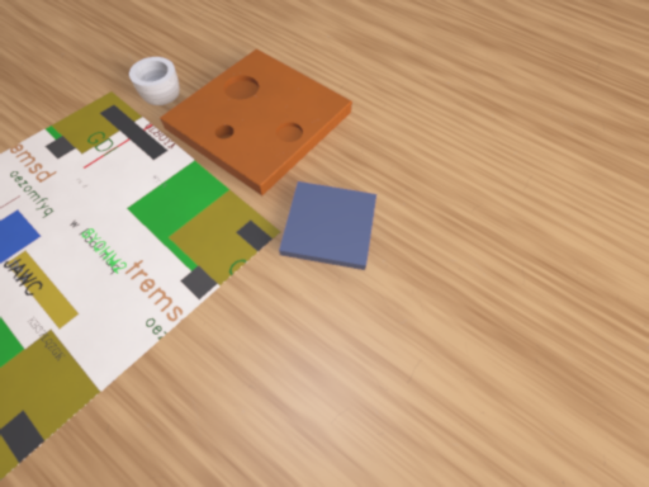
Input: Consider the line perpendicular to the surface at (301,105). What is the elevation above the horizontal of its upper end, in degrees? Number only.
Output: 90
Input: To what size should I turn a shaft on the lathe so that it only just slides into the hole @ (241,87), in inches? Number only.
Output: 1.2
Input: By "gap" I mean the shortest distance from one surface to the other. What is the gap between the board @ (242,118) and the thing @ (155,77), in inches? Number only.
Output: 0.7
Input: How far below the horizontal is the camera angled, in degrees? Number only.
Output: 61
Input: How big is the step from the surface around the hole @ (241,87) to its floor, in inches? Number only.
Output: 0.2
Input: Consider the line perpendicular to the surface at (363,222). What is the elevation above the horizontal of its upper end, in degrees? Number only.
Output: 90
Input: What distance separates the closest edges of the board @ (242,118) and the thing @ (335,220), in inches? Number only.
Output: 0.6
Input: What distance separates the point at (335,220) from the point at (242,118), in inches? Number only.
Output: 4.6
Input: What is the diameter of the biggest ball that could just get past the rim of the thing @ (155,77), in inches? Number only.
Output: 1.0
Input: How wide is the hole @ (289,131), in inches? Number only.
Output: 0.8
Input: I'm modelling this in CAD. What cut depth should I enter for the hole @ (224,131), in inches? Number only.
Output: 0.4
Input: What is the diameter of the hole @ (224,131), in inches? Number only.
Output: 0.6
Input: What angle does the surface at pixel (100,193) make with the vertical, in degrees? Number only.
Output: 90
